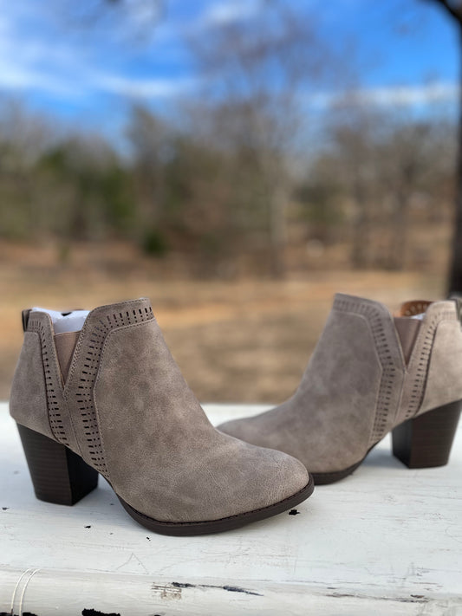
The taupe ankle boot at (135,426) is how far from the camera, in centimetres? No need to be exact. 64 cm
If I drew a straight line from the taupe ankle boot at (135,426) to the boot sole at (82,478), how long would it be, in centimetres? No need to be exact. 8 cm
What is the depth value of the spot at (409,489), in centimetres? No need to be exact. 70 cm
